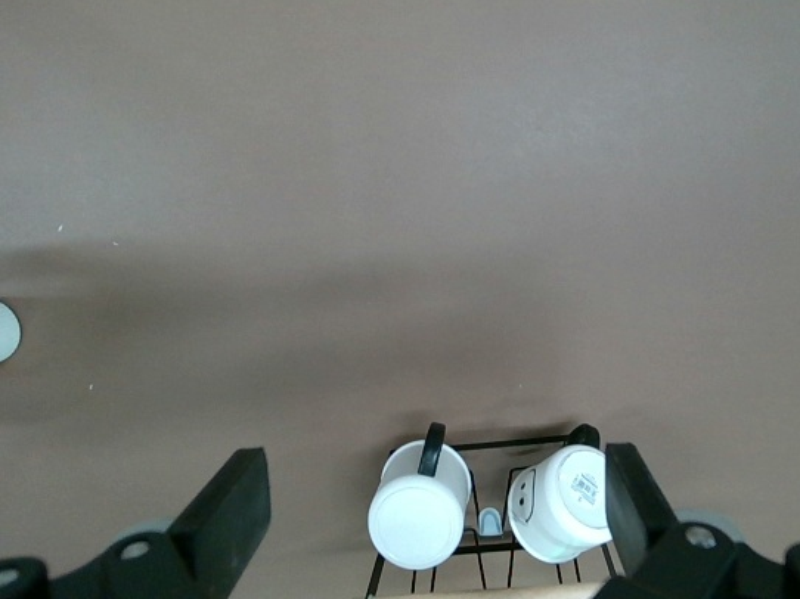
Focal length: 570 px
Prompt: I'm trying to tell which is farther from the camera, the cup located at (421, 499) or the mug rack.
Response: the mug rack

Prompt: To pick up the cup located at (421, 499), how wide is it across? (in m) No need to be exact.
Response: 0.08 metres

